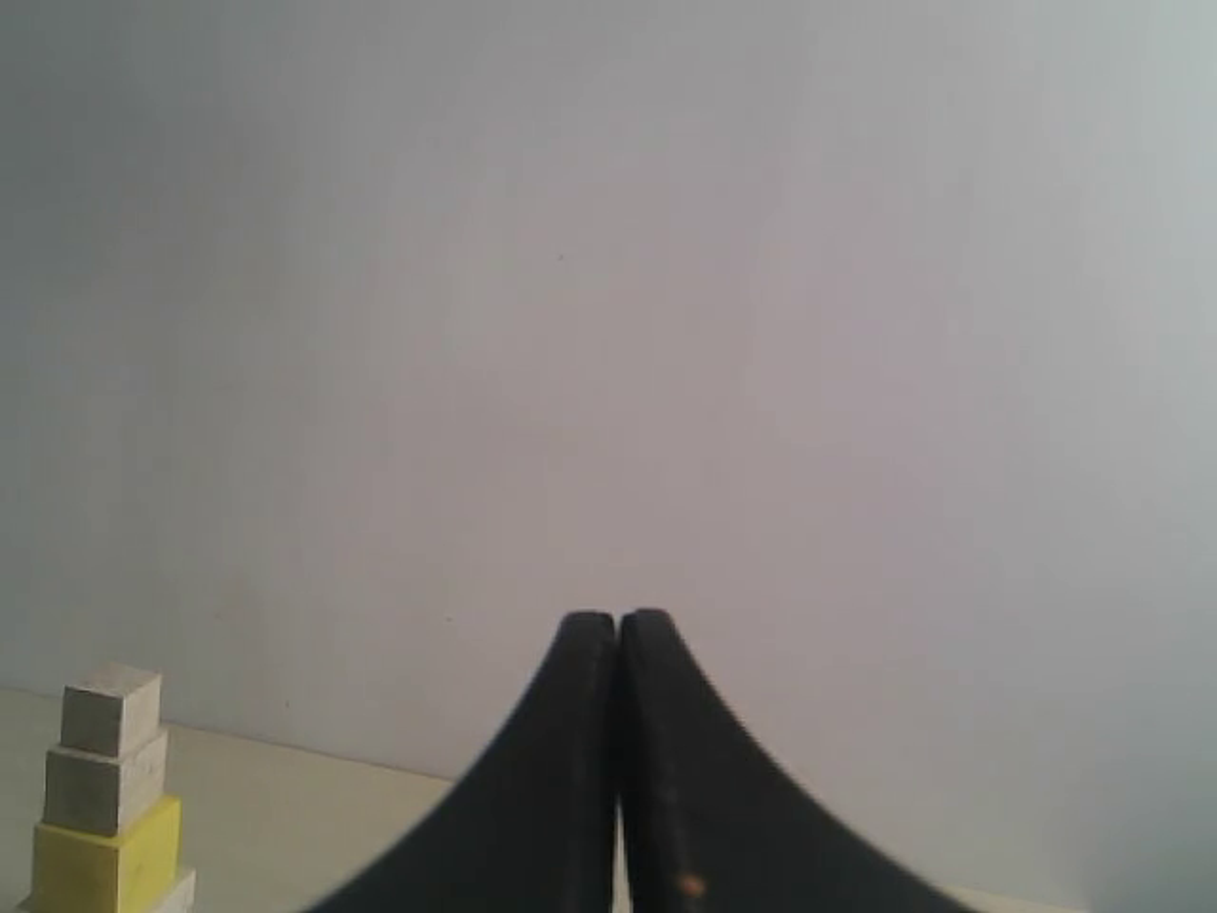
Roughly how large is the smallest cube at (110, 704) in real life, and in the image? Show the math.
Physical size ≈ 5.8 cm
Opposite edges: (108, 756), (113, 664)
Size in the image = √((113 - 108)² + (756 - 664)²) = 92 px
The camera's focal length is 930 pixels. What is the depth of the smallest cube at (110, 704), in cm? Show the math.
Distance from the camera = focal length · physical size / size in the image = 930 · 5.8 / 92 = 58.6 cm
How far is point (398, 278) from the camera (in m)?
0.896
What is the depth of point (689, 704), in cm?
9.3
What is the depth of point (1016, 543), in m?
0.852
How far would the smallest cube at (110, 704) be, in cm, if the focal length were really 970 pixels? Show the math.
Distance from the camera = focal length · physical size / size in the image = 970 · 5.8 / 92 = 61.2 cm
